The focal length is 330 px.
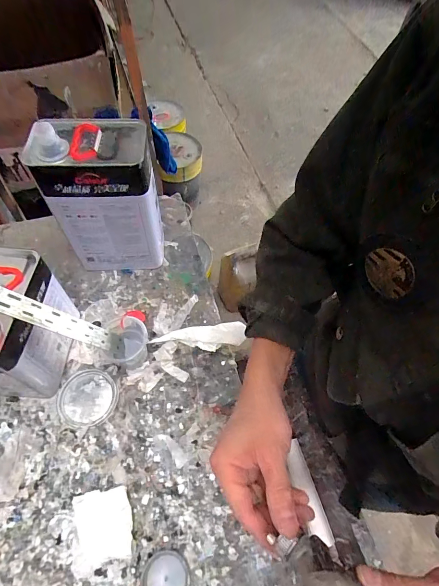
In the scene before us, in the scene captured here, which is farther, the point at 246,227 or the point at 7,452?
the point at 246,227

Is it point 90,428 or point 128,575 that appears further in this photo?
point 90,428

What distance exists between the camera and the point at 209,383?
0.563 meters

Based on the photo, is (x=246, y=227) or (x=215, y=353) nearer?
(x=215, y=353)

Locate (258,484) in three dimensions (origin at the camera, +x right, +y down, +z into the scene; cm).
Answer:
(3.6, 17.9, 30.7)

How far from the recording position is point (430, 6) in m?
0.206

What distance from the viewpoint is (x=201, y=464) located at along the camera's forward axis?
49.8 cm

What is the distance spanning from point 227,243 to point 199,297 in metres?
1.151

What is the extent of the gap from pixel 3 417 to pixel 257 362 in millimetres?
452

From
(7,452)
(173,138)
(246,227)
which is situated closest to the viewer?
(7,452)

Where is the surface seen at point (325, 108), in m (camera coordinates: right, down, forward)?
(0.671, -1.162, 2.062)

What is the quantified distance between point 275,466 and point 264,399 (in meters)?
0.057

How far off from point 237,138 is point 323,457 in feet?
5.978

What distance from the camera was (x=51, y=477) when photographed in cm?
48.4

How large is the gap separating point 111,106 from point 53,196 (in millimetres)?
583

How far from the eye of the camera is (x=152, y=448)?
1.652 ft

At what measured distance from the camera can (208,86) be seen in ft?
6.889

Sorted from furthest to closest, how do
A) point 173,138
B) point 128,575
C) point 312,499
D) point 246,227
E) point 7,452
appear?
point 246,227 → point 173,138 → point 312,499 → point 7,452 → point 128,575

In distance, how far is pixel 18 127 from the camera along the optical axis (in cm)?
81.9

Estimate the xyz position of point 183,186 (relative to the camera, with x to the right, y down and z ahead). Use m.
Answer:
(-0.177, -0.522, 1.613)

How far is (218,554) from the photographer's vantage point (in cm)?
44.5

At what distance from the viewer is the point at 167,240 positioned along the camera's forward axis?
717 millimetres

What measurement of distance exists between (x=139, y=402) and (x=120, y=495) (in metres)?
0.131
